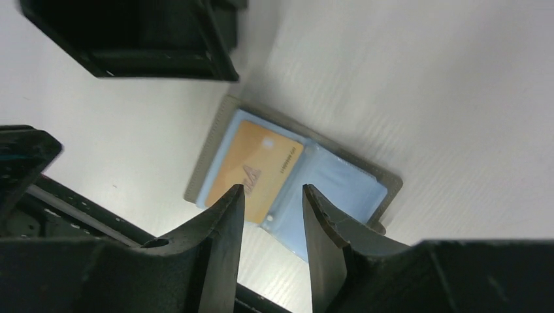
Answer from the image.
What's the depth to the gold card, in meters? 0.223 meters.
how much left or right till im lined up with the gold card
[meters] 0.007 meters to the left.
